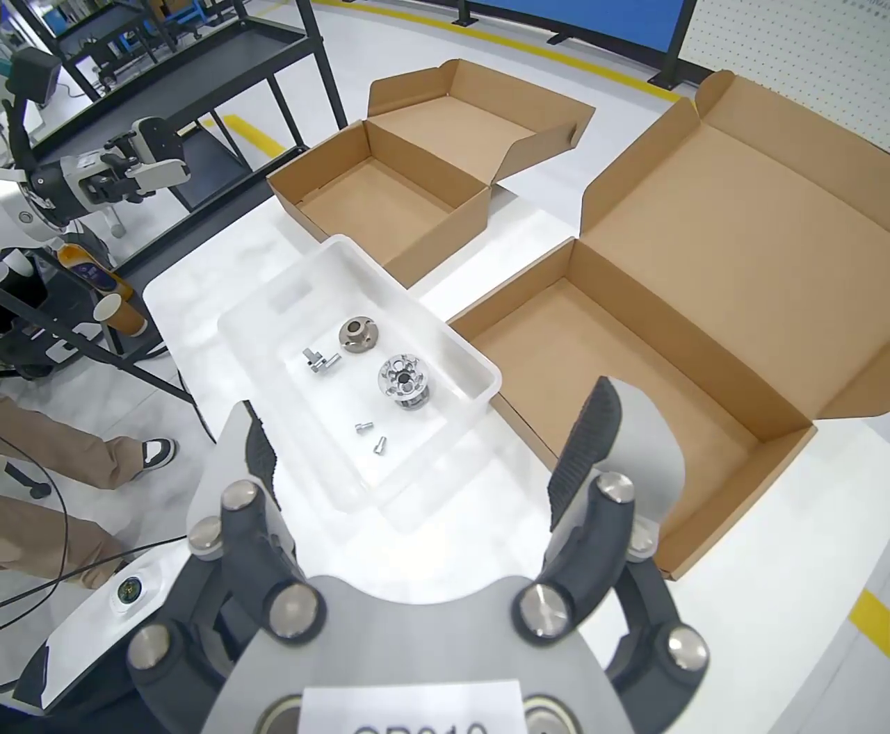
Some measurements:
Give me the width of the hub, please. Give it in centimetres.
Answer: 5.6 cm.
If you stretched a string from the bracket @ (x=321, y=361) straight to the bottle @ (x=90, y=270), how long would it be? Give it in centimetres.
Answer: 66.9 cm.
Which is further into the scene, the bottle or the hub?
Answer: The bottle.
